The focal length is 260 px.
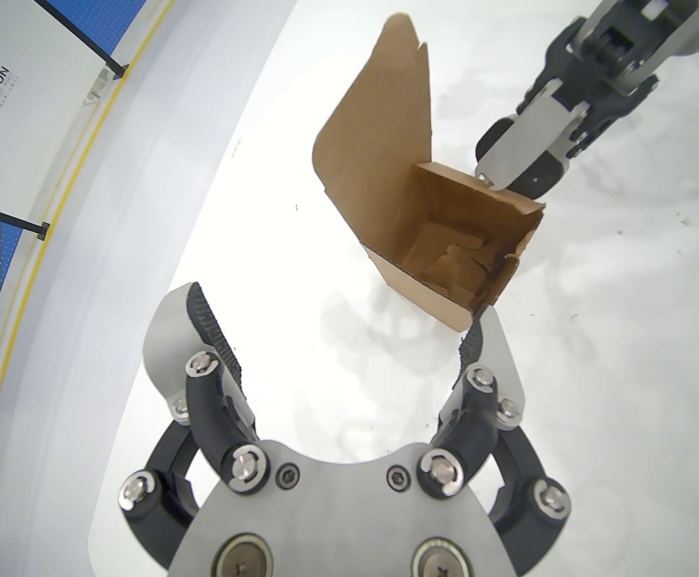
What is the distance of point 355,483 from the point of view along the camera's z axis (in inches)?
2.30

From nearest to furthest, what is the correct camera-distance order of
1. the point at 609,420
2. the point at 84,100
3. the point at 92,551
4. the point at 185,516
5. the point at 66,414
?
the point at 185,516 < the point at 609,420 < the point at 92,551 < the point at 66,414 < the point at 84,100

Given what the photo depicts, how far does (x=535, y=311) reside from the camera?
0.695ft

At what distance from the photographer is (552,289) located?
0.691ft

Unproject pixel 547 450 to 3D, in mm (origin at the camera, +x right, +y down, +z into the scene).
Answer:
(160, 119, 191)

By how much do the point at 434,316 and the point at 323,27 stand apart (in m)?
0.43

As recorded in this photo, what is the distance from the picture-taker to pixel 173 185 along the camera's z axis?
1.42 meters

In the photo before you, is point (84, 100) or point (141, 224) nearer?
point (141, 224)

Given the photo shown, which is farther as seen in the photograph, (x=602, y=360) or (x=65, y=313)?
(x=65, y=313)

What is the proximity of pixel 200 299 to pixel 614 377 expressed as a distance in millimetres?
284

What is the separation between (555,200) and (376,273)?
17.1cm

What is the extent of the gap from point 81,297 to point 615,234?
7.178 feet

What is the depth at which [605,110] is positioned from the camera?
0.11 m

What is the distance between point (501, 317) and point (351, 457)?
18.1 centimetres

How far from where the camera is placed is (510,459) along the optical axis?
0.07 metres

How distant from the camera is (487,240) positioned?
0.21m

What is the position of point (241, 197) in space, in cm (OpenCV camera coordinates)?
(-12.8, -12.8, 33.6)

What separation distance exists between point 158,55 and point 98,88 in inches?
24.38

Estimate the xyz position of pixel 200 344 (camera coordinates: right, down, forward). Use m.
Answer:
(-0.045, 0.015, 0.082)

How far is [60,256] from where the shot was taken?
1.63 m

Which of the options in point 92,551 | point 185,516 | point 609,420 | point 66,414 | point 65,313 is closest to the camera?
point 185,516

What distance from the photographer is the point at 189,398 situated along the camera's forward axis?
70mm

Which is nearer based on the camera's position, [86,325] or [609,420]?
[609,420]
